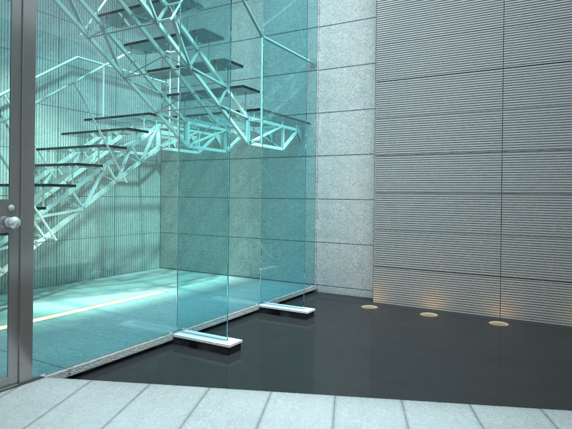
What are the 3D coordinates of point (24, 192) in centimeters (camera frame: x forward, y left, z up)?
(216, 114, 2)

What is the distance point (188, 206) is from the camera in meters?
2.98

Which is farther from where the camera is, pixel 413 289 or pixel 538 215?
pixel 413 289

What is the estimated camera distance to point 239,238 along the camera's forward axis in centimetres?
358

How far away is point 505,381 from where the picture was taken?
2412 millimetres

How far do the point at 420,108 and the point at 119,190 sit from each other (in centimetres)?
249

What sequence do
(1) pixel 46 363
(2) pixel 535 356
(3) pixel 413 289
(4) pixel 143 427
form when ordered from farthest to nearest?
1. (3) pixel 413 289
2. (2) pixel 535 356
3. (1) pixel 46 363
4. (4) pixel 143 427

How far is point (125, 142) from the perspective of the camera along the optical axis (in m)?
2.66

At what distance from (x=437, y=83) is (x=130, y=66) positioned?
240 centimetres

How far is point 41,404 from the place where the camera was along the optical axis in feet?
6.38

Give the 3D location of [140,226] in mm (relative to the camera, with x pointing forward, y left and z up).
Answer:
(2754, 809, -162)

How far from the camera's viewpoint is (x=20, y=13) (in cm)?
214

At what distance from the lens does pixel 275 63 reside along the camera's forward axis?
3777 millimetres

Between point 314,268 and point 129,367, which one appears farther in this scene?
point 314,268

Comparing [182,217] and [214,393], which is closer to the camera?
[214,393]

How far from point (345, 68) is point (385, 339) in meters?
2.50

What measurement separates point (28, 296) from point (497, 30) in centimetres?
355

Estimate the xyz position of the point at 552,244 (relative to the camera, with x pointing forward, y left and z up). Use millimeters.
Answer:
(3529, -1902, -335)

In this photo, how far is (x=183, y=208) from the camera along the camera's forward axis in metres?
2.99

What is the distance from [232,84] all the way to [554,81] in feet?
7.52

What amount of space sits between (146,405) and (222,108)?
1620mm

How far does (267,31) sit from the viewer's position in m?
3.81

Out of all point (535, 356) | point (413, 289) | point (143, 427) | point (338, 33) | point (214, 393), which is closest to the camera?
point (143, 427)
